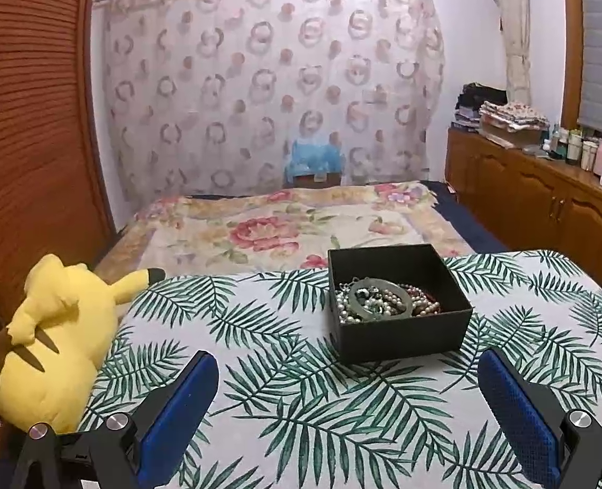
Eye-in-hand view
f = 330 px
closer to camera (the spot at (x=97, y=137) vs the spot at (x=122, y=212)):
The spot at (x=97, y=137)
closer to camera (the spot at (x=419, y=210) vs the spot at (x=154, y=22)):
The spot at (x=419, y=210)
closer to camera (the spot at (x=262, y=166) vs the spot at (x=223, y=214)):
The spot at (x=223, y=214)
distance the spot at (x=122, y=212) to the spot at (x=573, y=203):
9 feet
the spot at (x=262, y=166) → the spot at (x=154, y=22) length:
4 feet
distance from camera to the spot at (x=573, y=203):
3 feet
